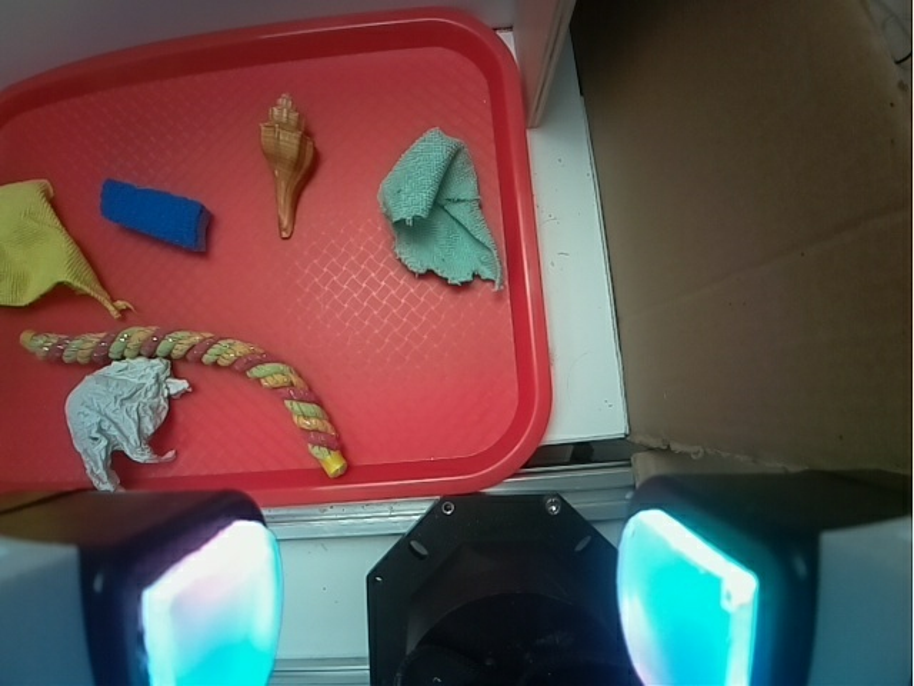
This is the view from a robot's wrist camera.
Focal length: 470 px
how wide would u say the sponge at x=153, y=215 is
A: 3.2 centimetres B: 2.0 centimetres
Answer: A: 3.2 centimetres
Distance between the sponge at x=153, y=215 and the shell at x=286, y=156 please
A: 9.5 centimetres B: 4.4 centimetres C: 6.5 centimetres
Answer: A: 9.5 centimetres
What's the spatial distance between the green cloth at x=443, y=206 and the white ledge at x=579, y=285?
A: 20.3 centimetres B: 5.2 centimetres C: 10.3 centimetres D: 40.0 centimetres
Answer: C: 10.3 centimetres
